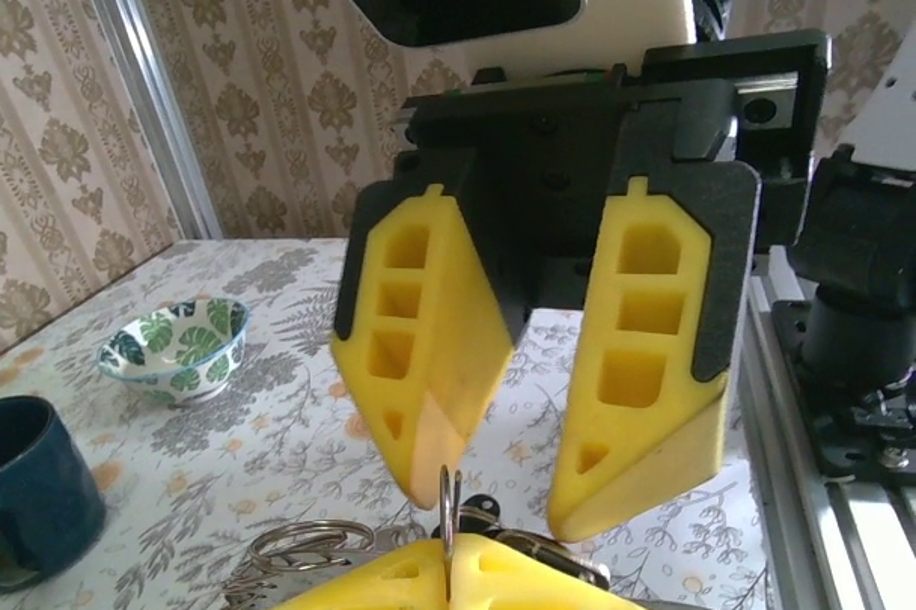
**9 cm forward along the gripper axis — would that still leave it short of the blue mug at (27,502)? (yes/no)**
yes

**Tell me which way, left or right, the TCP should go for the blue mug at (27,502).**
left

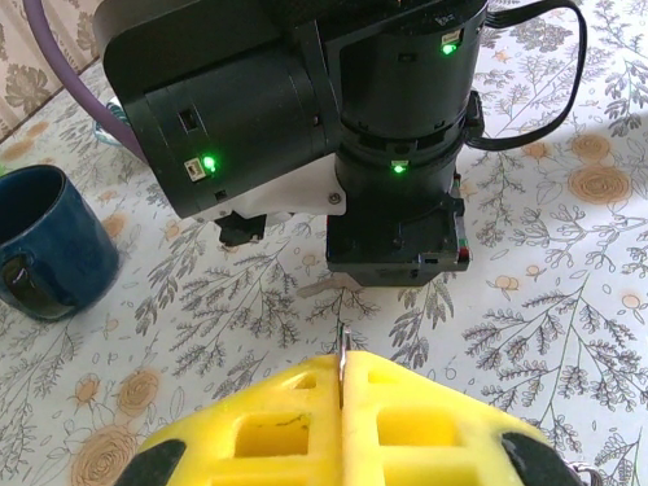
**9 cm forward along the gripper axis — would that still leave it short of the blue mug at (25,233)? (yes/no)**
yes

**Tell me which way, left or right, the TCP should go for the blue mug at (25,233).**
left

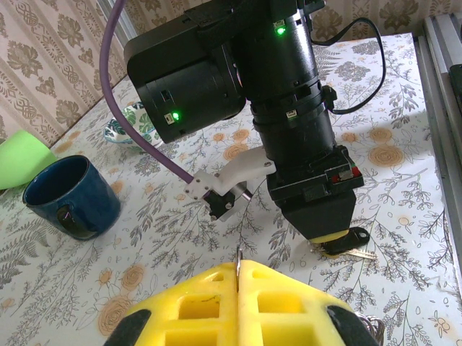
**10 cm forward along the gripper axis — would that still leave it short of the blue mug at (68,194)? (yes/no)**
yes

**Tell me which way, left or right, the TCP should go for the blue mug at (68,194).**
left

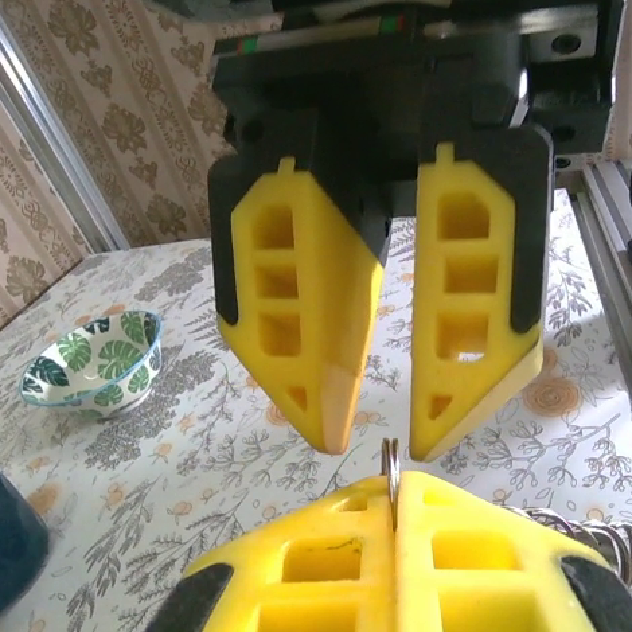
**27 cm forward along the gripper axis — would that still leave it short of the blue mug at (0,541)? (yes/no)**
no

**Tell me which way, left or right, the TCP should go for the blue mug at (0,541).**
left

